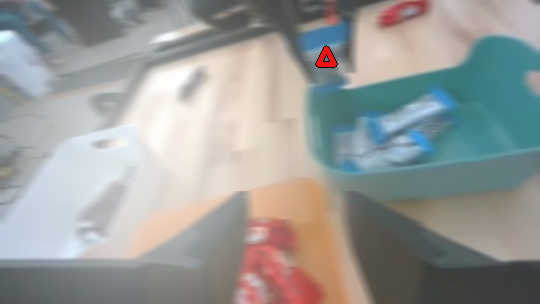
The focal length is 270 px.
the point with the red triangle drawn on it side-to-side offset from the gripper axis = 30 mm right
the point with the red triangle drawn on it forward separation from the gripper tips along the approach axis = 118 mm
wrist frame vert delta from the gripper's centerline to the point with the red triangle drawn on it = 55 mm up
